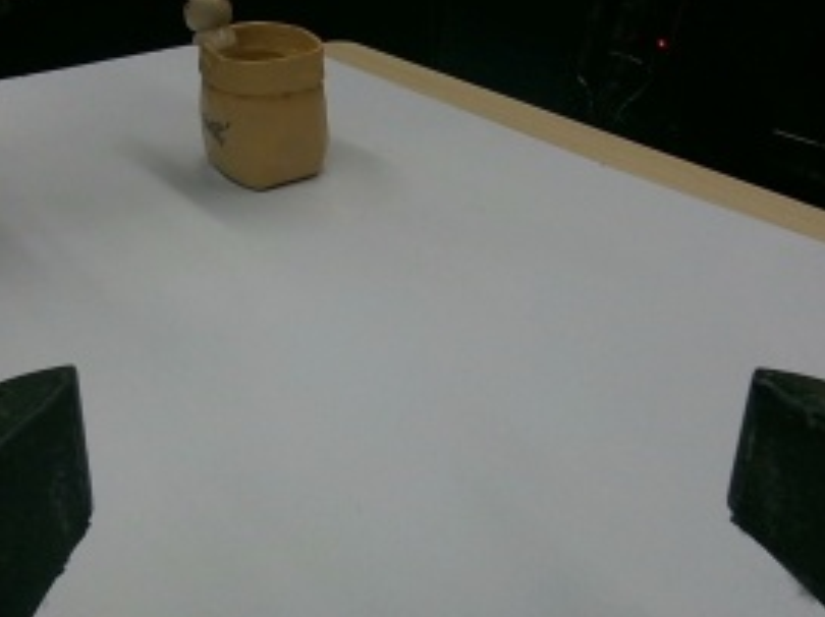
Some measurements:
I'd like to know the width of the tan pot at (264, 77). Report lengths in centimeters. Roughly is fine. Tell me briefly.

The physical width of the tan pot at (264, 77) comes out to 7 centimeters.

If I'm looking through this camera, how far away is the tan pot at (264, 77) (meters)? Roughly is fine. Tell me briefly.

The range from the camera to the tan pot at (264, 77) is 0.36 meters.

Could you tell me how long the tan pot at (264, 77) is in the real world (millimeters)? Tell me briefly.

Physically, the tan pot at (264, 77) is about 103 millimeters in length.

